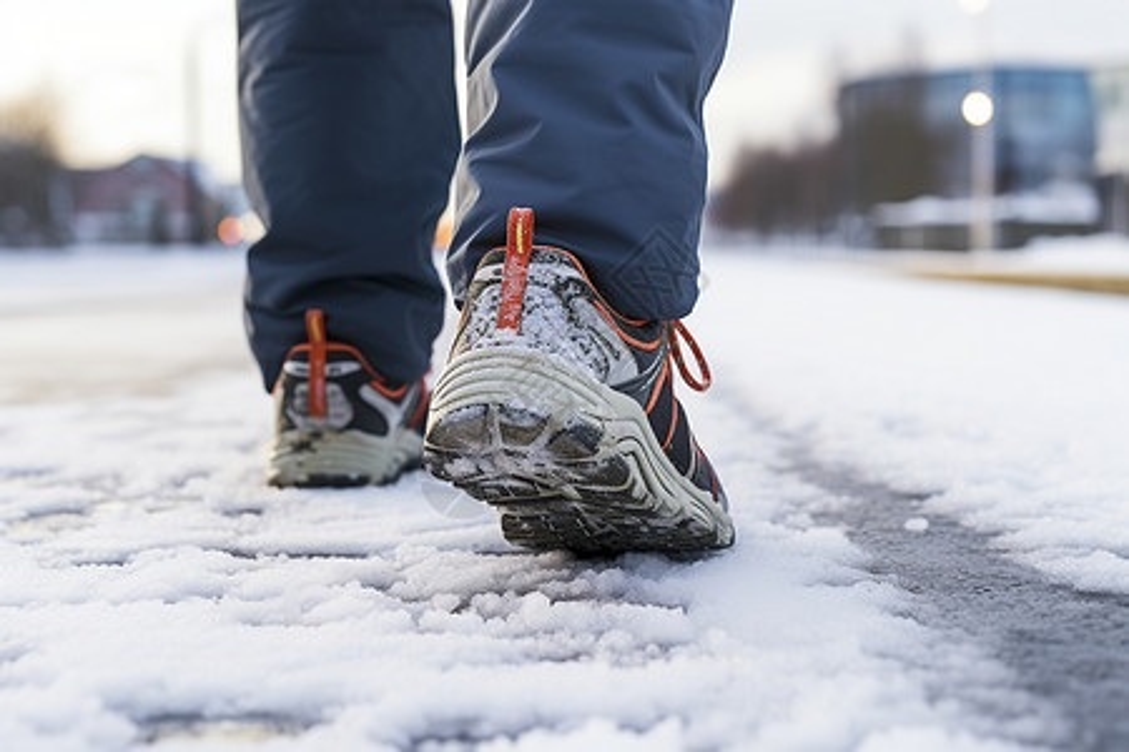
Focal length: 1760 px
- estimated depth of the sneaker seen at (570, 414): 94.2cm
- range the mesh shoe upper seen at (590, 344) to the white midsole seen at (568, 404): 5.5cm
- pixel (578, 379) depth (from camera): 95.8cm
- camera range to the mesh shoe upper seen at (590, 344): 98.5cm
- depth excess of pixel (277, 269) over the orange shoelace seen at (696, 352): 21.9cm
- distance from camera to the white midsole seen at (568, 404): 94.3cm
- measured depth of pixel (513, 176): 101.2cm
